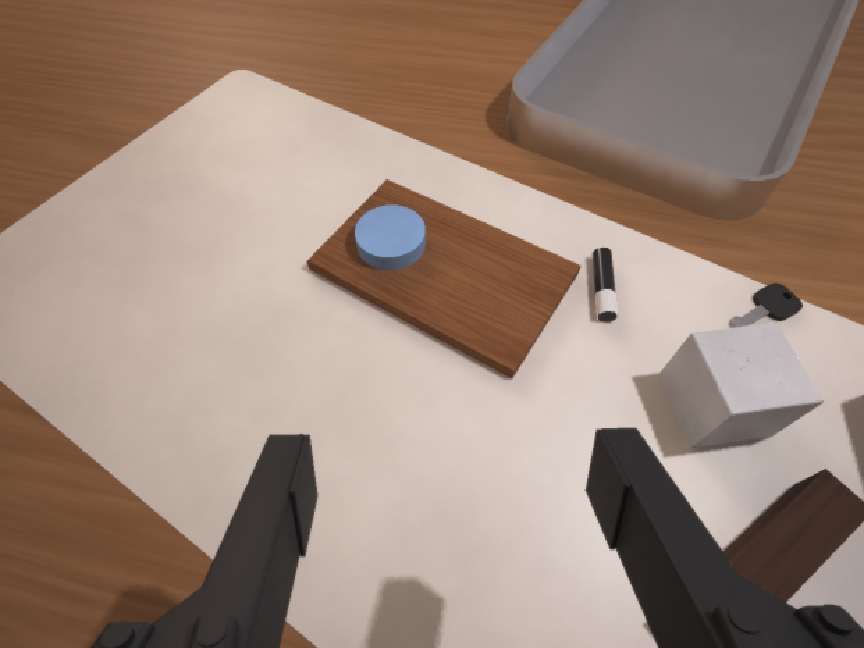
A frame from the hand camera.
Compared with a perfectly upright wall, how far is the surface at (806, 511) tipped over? about 90 degrees
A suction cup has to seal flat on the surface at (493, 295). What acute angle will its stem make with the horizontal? about 90 degrees
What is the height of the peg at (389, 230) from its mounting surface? about 1.1 centimeters
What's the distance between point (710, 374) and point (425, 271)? about 14.7 centimeters
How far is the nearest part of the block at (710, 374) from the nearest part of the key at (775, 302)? about 2.2 centimeters
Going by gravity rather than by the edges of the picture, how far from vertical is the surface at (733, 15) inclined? about 90 degrees
